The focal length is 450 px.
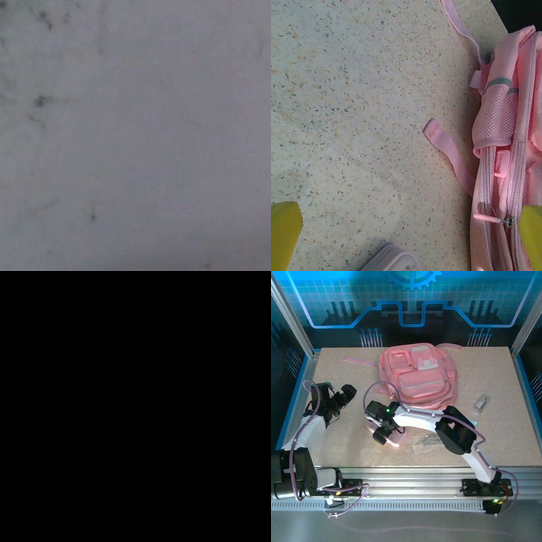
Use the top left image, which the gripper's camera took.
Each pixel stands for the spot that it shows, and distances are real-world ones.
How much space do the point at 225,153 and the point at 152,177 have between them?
1.2 centimetres

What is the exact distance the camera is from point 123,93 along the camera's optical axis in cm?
6.9

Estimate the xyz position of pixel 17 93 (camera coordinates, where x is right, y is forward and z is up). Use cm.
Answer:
(-1.7, 6.9, 0.6)

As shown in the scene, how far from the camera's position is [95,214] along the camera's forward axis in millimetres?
69

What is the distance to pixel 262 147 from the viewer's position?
0.069 meters

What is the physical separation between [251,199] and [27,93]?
0.124 feet

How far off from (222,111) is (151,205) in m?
0.018

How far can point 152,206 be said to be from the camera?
69mm

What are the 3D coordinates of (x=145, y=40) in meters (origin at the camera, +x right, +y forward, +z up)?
(0.002, 0.068, 0.014)

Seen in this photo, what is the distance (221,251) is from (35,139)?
0.111 ft

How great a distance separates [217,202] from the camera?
6.9 cm

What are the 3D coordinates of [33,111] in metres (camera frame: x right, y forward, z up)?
(-0.015, 0.069, 0.003)

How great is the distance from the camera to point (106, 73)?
6.9 centimetres

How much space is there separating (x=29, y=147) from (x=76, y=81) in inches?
0.47

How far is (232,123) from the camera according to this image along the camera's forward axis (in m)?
0.069

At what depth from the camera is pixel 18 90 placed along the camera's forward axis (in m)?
0.069

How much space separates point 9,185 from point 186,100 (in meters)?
0.030

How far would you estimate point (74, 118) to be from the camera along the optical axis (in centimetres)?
6.9
